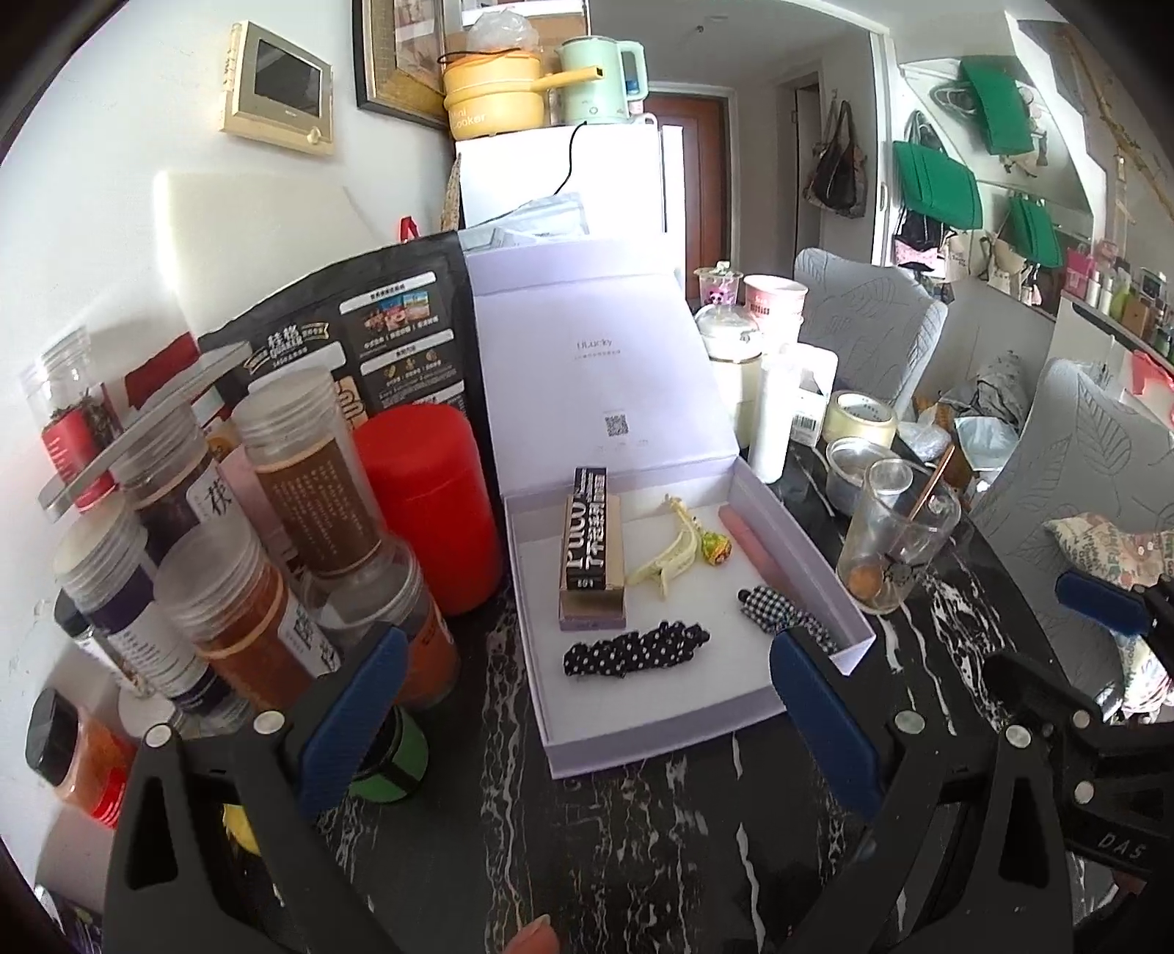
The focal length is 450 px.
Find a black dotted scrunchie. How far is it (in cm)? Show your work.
Location: (635, 650)
Edge pixels: (564, 671), (709, 633)
Apparent size = √((709 − 564)² + (671 − 633)²) = 150 px
Actual size ≈ 10.3 cm
Depth = focal length × actual size / apparent size = 450 × 10.3 / 150 = 30.9 cm
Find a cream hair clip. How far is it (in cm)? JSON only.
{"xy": [672, 558], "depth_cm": 36.2}
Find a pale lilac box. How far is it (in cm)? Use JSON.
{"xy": [808, 558], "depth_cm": 31.5}
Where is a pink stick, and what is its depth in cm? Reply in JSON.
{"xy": [753, 540], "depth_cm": 37.5}
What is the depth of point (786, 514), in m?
0.338
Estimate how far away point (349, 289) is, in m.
0.296
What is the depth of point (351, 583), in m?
0.227
